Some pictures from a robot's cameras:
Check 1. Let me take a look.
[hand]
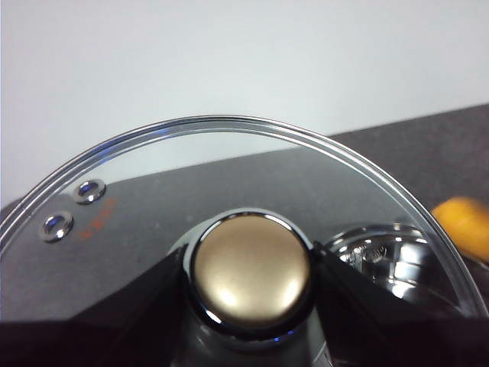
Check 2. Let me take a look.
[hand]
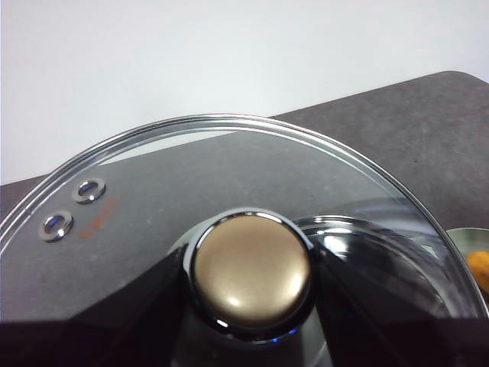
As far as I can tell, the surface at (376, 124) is 806 mm from the camera.
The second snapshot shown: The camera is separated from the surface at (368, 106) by 870 mm.
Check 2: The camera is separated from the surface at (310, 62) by 792 mm.
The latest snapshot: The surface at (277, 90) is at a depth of 805 mm.
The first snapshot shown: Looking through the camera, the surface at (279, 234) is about 109 mm away.
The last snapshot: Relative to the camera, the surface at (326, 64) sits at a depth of 810 mm.
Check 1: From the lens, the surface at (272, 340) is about 96 mm away.
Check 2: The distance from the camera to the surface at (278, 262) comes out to 106 mm.
